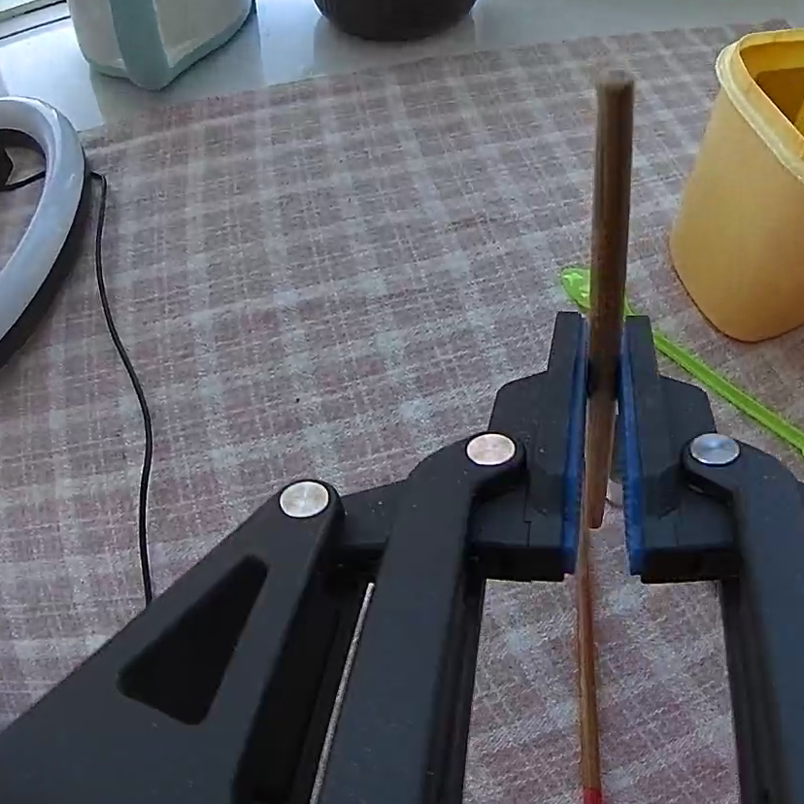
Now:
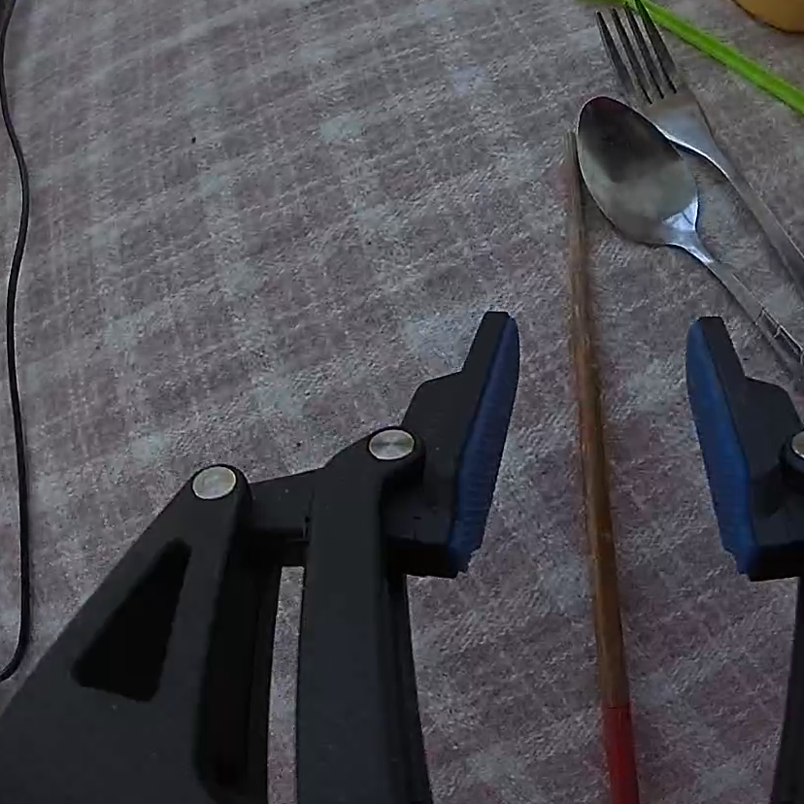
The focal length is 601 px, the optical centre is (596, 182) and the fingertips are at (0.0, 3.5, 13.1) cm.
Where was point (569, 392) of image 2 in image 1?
[570, 601]
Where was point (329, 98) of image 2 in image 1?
[404, 385]
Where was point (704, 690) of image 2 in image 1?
[649, 782]
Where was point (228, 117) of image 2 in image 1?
[323, 385]
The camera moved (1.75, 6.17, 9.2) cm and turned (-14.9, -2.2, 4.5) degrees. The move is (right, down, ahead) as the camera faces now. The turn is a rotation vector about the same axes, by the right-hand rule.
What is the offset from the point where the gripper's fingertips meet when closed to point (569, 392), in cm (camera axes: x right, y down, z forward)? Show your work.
Same point in image 1: (570, 601)
Lens distortion: too large to triangulate
Depth by eye ≈ 15.9 cm
Right of the camera ≈ -0.8 cm
Down from the camera ≈ 5.8 cm
Offset = (right, down, depth) − fingertips = (-0.8, 5.8, 15.9) − (0.0, 3.5, 13.1) = (-0.8, 2.3, 2.8) cm
Is that point where the fingertips would close? no
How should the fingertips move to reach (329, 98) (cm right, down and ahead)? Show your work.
Same point in image 1: (404, 385)
Lens distortion: too large to triangulate
Depth by eye ≈ 19.6 cm
Right of the camera ≈ -9.4 cm
Down from the camera ≈ -3.0 cm
Offset = (right, down, depth) − fingertips = (-9.4, -3.0, 19.6) − (0.0, 3.5, 13.1) = (-9.4, -6.5, 6.5) cm
Is that point where the fingertips would close? no
